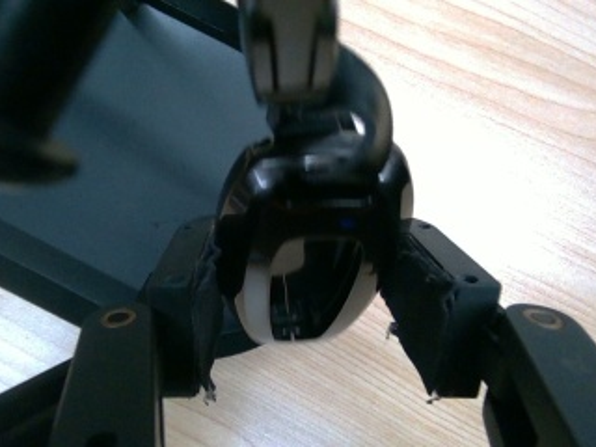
Operator: The point at (524, 127) is how far from the camera (mm)? Number only.
Robot: 212
Operator: Roughly how far is the dark oval tray seen at (107, 196) from the point at (282, 401) in the actual scene (mm)? Number only.
Robot: 136
Operator: Under 100 mm from the camera, the point at (457, 231)? Answer yes or no.
Robot: no
Operator: How do the point at (505, 336) and the dark oval tray seen at (107, 196) compare, which is closer to the camera?
Robot: point at (505, 336)
Operator: Is the camera more than 100 mm away from the point at (103, 164)? Answer yes or no.
Robot: yes
Operator: what depth is the point at (282, 401) at
Report lengths in mm. Number only.
Robot: 205
Operator: Estimate the camera's range to the point at (555, 172). Report lengths in mm. Number only.
Robot: 214
Operator: Give me the range from the camera to the point at (107, 276). Report lengths in mm. Number only.
Robot: 197
